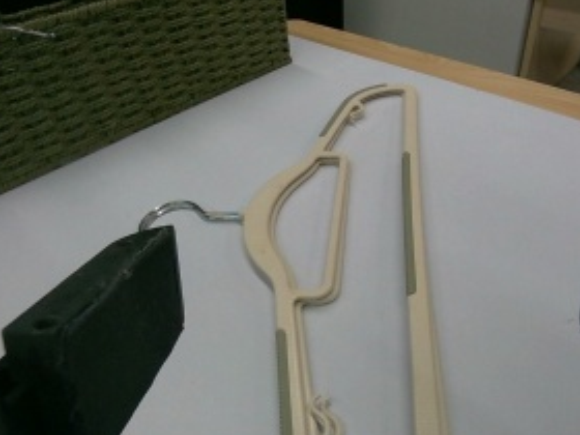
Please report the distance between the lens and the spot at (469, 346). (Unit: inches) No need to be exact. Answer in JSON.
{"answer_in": 9}
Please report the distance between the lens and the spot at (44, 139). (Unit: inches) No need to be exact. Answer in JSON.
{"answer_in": 16}
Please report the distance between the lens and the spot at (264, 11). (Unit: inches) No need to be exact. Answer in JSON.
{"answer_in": 20}
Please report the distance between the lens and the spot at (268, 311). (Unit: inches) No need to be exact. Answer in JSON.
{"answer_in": 11}
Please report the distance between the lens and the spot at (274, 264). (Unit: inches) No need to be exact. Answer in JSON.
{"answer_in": 12}
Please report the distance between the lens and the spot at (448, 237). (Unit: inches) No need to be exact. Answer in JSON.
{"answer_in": 12}
